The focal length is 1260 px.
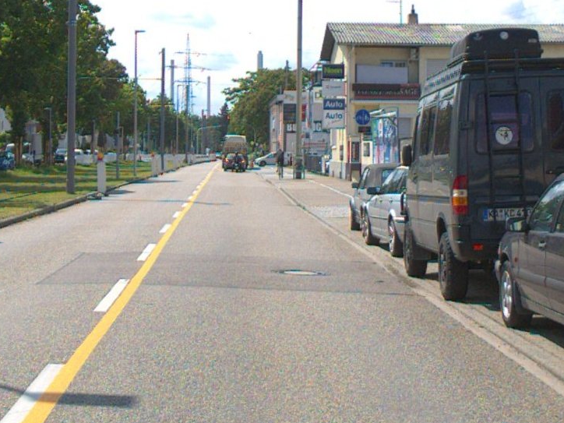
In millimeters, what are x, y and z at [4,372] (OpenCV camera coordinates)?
(-1840, 1018, 8330)

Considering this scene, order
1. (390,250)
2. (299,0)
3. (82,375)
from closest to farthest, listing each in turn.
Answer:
(82,375)
(390,250)
(299,0)

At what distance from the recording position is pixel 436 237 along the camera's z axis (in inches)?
581

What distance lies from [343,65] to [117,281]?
55594 millimetres

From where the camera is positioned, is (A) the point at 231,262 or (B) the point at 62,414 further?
(A) the point at 231,262

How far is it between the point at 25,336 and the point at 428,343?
3.27 metres

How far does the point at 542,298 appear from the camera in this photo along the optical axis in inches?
419

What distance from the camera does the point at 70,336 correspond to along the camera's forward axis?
9.99 m

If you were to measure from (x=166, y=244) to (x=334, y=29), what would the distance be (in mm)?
53221

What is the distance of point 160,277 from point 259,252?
4708mm

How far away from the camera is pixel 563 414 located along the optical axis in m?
7.72

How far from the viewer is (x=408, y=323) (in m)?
11.6

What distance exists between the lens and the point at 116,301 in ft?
40.6

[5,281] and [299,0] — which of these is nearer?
[5,281]

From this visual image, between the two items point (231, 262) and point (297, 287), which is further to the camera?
point (231, 262)

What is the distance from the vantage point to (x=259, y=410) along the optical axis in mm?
7419

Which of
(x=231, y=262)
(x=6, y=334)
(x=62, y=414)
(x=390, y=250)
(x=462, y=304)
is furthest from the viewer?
(x=390, y=250)

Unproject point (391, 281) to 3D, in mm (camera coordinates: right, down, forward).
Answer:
(1349, 826, 15666)

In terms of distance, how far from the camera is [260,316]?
11.7 m

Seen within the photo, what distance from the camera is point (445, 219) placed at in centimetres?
1450

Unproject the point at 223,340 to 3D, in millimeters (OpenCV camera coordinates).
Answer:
(-466, 984, 10146)

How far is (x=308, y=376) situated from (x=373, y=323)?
307 cm

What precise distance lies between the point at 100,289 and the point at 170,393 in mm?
5902
